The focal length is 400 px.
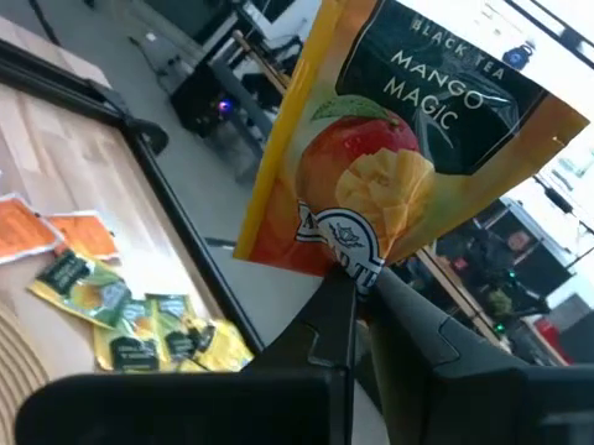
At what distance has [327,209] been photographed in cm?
9.9

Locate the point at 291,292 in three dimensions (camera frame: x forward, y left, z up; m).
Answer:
(2.846, 0.033, -0.490)

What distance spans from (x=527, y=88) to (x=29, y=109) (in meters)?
0.565

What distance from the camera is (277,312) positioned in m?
2.498

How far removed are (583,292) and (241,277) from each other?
2.687 metres

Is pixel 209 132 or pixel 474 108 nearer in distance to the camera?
pixel 474 108

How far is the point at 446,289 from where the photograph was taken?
9.125 feet

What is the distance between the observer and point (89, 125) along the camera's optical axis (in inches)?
22.90

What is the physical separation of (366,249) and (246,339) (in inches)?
16.47

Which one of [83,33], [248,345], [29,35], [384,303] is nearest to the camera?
[384,303]

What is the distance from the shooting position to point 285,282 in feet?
9.489

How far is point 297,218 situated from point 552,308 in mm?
3549

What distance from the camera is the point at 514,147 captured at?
3.54 inches

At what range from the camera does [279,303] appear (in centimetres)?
260.3

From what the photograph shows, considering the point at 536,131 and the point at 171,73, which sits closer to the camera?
the point at 536,131

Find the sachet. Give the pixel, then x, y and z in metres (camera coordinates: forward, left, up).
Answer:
[412,141], at (0.094, -0.028, 0.019)

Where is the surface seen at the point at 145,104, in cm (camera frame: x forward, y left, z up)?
(308.5, 112.1, 88.2)

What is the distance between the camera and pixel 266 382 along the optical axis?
35mm
